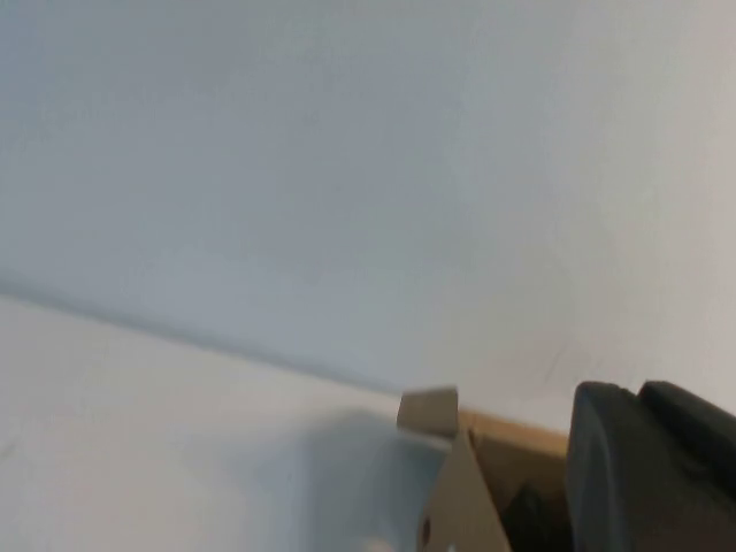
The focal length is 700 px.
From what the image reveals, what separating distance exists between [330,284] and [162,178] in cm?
22.4

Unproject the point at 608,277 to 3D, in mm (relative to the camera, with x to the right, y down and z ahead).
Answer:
(296, -16, 850)

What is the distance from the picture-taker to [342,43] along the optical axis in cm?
72.7

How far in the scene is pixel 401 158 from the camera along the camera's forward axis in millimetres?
779

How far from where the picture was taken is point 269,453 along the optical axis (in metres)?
0.683

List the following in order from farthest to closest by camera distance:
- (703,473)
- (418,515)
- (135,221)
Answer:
(135,221), (418,515), (703,473)

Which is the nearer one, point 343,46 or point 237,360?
point 343,46

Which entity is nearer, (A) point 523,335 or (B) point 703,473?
(B) point 703,473

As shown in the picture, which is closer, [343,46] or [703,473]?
[703,473]

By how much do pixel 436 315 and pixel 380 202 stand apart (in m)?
0.162

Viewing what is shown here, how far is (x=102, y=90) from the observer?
0.730 metres

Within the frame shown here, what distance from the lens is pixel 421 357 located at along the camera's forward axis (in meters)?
0.881

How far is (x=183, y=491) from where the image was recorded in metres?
0.592

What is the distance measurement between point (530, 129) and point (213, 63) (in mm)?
348

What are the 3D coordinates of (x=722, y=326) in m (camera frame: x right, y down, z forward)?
(0.449, 0.044, 0.882)

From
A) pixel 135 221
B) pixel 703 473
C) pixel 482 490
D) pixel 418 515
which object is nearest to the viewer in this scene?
pixel 703 473

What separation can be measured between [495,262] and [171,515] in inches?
18.37

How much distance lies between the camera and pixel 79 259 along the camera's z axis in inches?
31.37

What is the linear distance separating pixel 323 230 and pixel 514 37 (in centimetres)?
29.1

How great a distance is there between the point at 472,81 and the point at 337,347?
1.151 ft

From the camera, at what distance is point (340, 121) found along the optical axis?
2.490ft

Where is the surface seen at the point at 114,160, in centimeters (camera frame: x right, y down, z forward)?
(-27.0, -14.1, 75.9)

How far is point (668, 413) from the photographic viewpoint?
0.321ft
